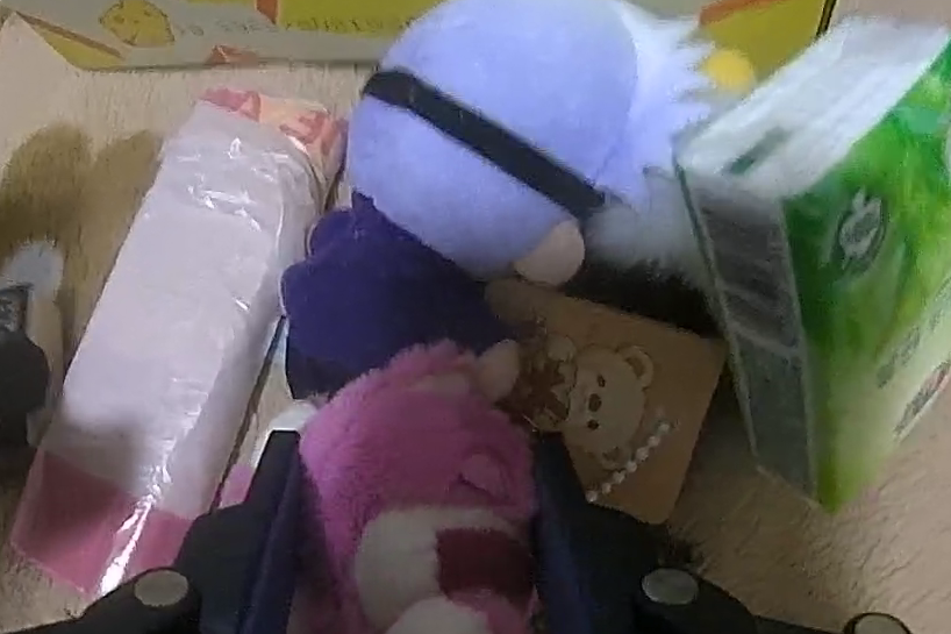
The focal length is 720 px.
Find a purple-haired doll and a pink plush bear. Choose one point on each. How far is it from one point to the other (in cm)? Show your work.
Purple-haired doll: pixel (487, 149), depth ≈ 12.3 cm
Pink plush bear: pixel (406, 603), depth ≈ 9.2 cm
Gap across the image ≈ 6.8 cm
Depth gap = 12.3 − 9.2 = 3.1 cm
Total distance = √(gap across the image² + depth gap²) = √(6.8² + 3.1²) = 7.5 cm
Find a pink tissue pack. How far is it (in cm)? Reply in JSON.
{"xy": [173, 358], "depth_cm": 16.2}
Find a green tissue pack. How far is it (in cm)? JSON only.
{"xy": [848, 265], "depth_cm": 8.5}
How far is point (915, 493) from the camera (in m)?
0.120
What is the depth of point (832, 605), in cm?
11.7
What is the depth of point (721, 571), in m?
0.127
